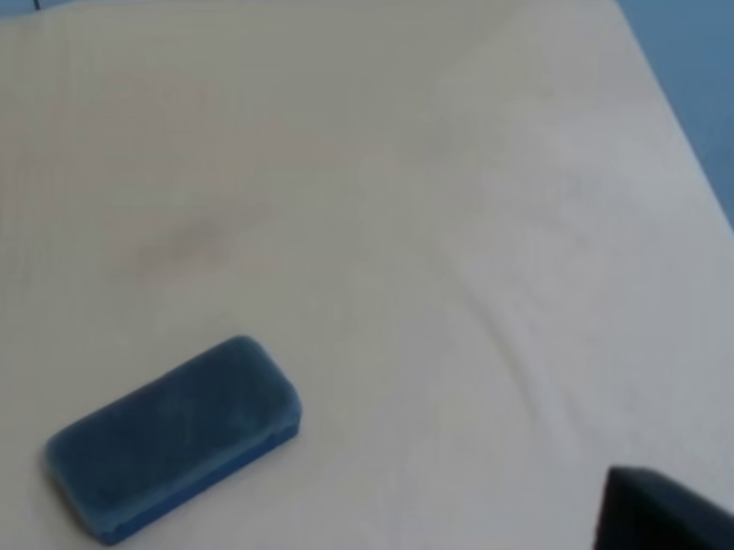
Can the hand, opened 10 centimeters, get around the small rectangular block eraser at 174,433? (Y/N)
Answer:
Y
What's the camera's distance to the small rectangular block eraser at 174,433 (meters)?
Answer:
Roughly 0.385 meters.
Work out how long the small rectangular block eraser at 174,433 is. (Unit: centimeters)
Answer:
Best guess, 11.2 centimeters.
